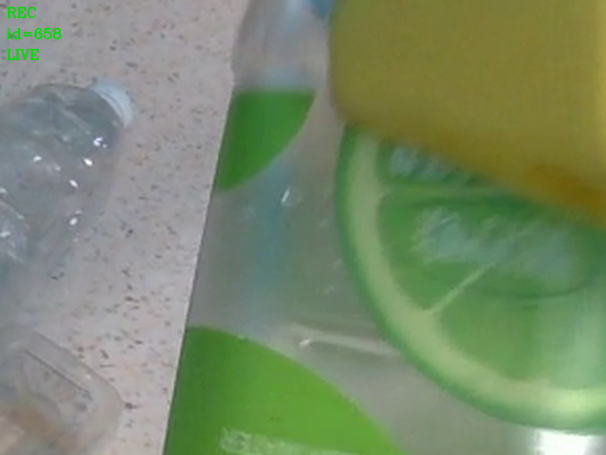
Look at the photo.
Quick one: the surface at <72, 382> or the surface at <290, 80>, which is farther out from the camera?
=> The surface at <72, 382>.
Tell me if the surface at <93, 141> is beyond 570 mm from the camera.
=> Nope.
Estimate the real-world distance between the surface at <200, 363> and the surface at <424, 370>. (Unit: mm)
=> 26 mm.
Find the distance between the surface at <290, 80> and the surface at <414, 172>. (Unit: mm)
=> 20 mm.
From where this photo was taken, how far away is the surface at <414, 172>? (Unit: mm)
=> 96 mm.
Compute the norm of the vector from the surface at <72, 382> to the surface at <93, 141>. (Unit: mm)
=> 110 mm.
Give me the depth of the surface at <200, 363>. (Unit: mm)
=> 96 mm.
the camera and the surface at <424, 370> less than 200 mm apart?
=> Yep.
